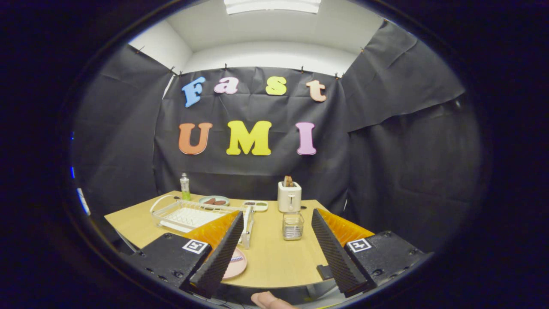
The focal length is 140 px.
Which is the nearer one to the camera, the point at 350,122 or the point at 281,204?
the point at 281,204

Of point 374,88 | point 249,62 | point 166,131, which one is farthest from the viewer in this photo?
point 249,62

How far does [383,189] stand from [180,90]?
202.1cm

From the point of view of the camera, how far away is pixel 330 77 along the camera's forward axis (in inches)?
46.34

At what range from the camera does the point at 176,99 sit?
3.200ft

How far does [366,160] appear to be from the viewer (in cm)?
89.1

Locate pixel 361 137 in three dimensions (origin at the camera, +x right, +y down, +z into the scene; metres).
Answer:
(0.667, -0.185, 0.958)

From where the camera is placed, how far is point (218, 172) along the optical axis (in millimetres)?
1041

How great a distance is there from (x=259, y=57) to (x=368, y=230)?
2.14m

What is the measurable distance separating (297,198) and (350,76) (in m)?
1.33

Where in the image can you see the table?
[279, 262]

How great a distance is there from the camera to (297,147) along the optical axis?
3.656 feet

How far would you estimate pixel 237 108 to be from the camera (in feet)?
3.52

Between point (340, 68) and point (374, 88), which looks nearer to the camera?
point (374, 88)

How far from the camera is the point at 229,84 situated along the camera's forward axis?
3.482ft

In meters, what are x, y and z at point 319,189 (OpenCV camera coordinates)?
(0.350, 0.304, 1.124)

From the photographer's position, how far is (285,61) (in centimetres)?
116.2

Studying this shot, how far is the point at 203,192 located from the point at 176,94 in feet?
3.84
